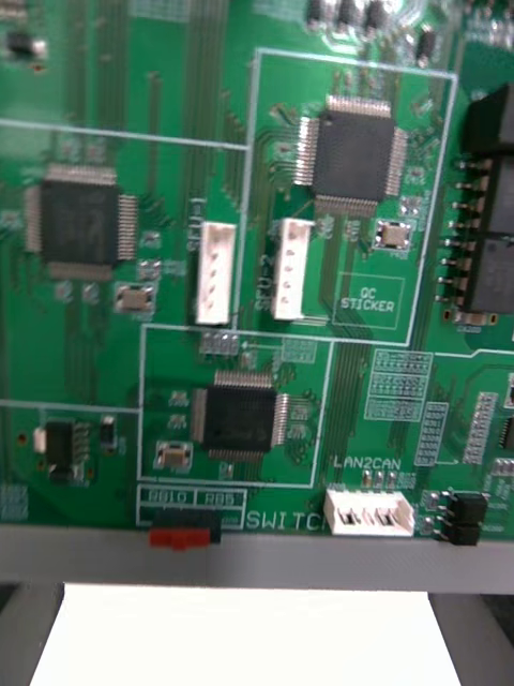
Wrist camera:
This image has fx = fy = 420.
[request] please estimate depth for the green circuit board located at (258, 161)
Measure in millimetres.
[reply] 53 millimetres
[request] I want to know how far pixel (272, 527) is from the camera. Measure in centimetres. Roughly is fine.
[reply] 7 centimetres
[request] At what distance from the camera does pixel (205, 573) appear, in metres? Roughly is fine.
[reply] 0.07 metres
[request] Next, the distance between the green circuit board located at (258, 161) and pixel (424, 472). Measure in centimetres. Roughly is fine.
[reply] 5 centimetres
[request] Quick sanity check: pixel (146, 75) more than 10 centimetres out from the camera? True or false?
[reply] False
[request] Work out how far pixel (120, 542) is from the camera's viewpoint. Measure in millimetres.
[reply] 66 millimetres
